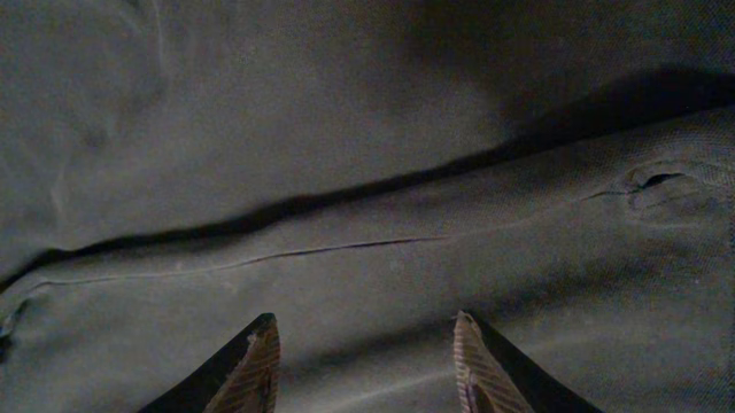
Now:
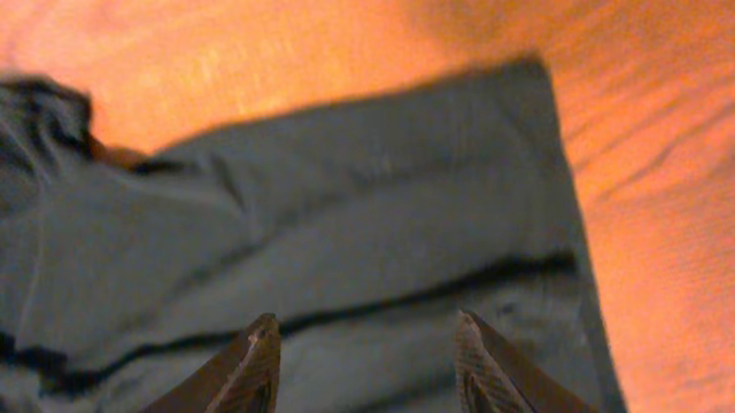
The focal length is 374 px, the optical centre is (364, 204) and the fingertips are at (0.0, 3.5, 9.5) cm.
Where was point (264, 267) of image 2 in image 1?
[187, 125]
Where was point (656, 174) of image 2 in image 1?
out of view
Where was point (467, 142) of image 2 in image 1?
out of view
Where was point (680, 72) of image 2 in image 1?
out of view
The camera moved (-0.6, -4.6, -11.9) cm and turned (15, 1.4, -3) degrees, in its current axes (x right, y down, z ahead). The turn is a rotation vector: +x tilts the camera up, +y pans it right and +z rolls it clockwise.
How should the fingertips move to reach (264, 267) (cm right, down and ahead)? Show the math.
In image 1: (187, 125)
Lens distortion: small
With the camera's turn undone = (187, 125) rotated by (-15, -1.4, 3) degrees = (182, 214)
Shift in x = 182 - 264 = -82 px
Pixels from centre = 182 - 364 = -182 px
Depth = (focal length * move right - pixels from centre * move ahead) / shift = (374 * (-0.6) - (-182) * (-11.9)) / (-82) = (-224.4 - 2165.8) / (-82) = -2390.2 / (-82) = 29.1 cm
Right of the camera = (x - centre x) * depth / focal length = (264 - 364) * 29.1 / 374 = -7.8 cm
Down from the camera = (y - centre y) * depth / focal length = (267 - 204) * 29.1 / 374 = 4.9 cm
Offset = (right, down, depth) - fingertips = (-7.8, 4.9, 29.1) - (0.0, 3.5, 9.5) = (-7.8, 1.4, 19.6) cm
Would the fingertips close on that exact spot? no
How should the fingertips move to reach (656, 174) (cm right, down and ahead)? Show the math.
In image 1: out of view, so can't triangulate
Depth by eye ≈ 22.9 cm
Right of the camera ≈ 18.1 cm
Down from the camera ≈ -1.9 cm
Offset = (right, down, depth) - fingertips = (18.1, -1.9, 22.9) - (0.0, 3.5, 9.5) = (18.1, -5.4, 13.4) cm
Would the fingertips close on that exact spot? no
